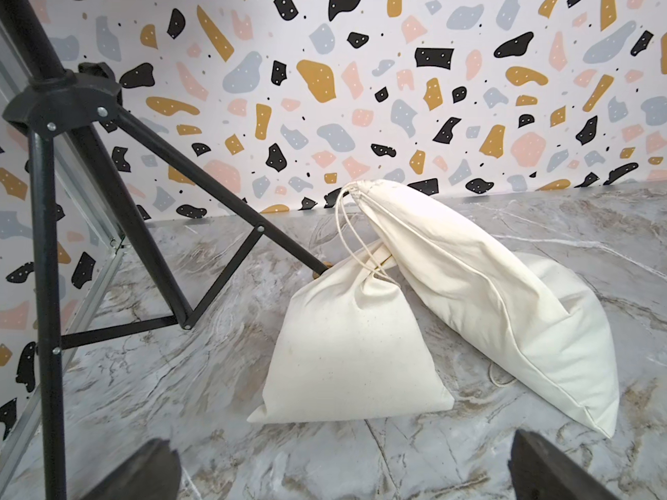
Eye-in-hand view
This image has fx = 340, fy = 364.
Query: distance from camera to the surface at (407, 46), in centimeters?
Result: 44.2 cm
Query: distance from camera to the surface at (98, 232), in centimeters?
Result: 52.4 cm
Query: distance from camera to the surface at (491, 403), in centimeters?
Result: 33.6 cm
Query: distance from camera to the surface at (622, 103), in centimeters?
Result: 50.4 cm
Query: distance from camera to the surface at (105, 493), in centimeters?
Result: 7.2 cm
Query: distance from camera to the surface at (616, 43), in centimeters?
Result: 45.4 cm
